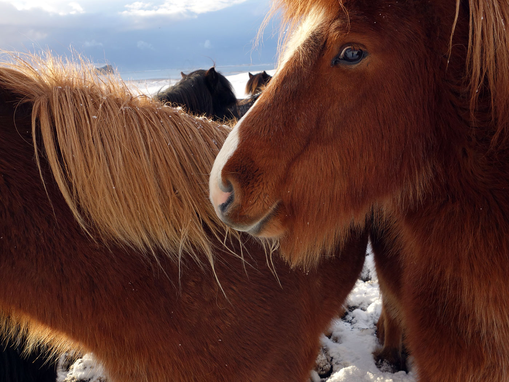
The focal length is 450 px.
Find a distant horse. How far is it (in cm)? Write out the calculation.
Location: (203, 95)
Edges: (159, 92), (236, 100)
Size in pixels = sqrt((236 - 159)**2 + (100 - 92)**2) = 77 px
Real size ~ 70.0 cm
Depth = focal length * real size / size in pixels = 450 * 70.0 / 77 = 409.1 cm
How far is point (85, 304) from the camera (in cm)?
128.5
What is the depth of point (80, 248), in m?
1.286
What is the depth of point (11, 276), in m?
1.246
